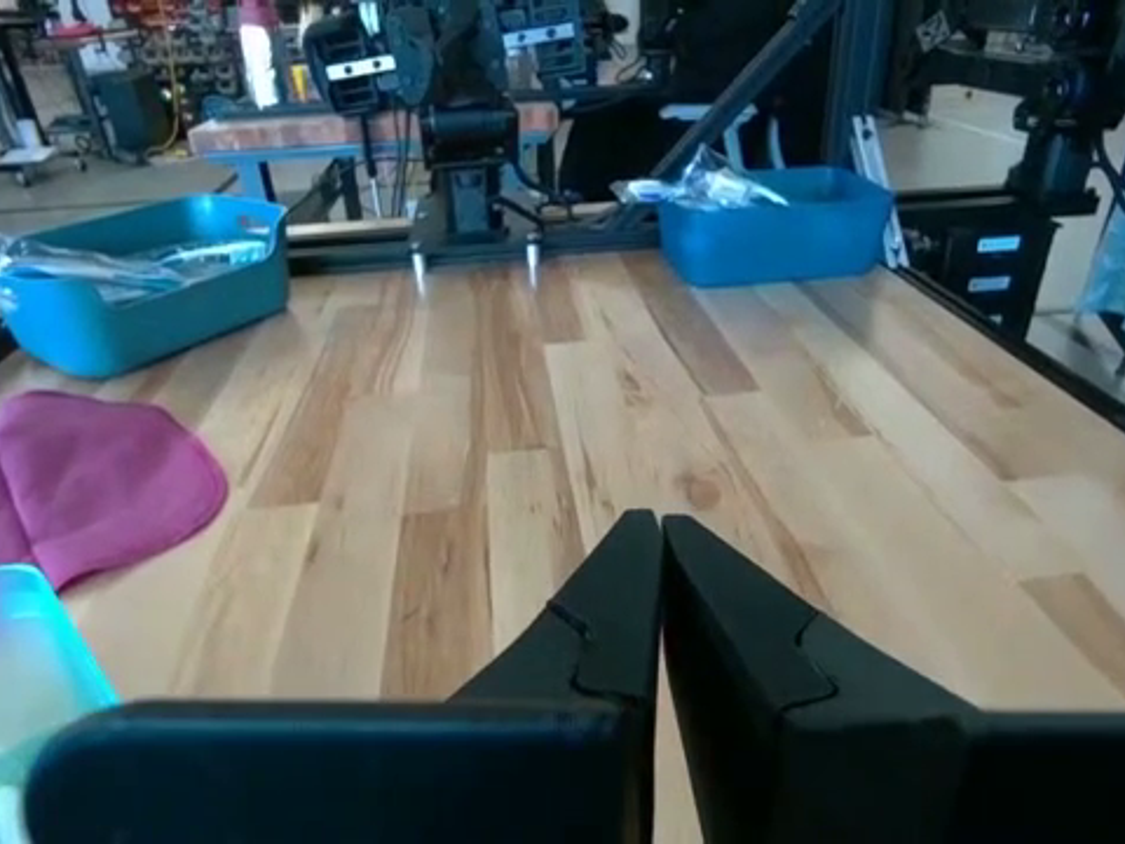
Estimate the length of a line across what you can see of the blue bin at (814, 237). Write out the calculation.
Actual size ≈ 19.4 cm
Opposite edges: (661, 235), (890, 217)
Apparent size = √((890 − 661)² + (235 − 217)²) = 230 px
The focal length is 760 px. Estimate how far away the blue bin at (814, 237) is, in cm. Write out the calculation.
Distance = focal length × actual size ÷ apparent size = 760 × 19.4 ÷ 230 = 64.1 cm
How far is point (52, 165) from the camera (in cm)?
502.7
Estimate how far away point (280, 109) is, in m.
1.75
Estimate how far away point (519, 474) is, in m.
0.41
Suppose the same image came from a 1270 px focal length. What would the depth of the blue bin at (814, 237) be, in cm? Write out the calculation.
Distance = focal length × actual size ÷ apparent size = 1270 × 19.4 ÷ 230 = 107.1 cm
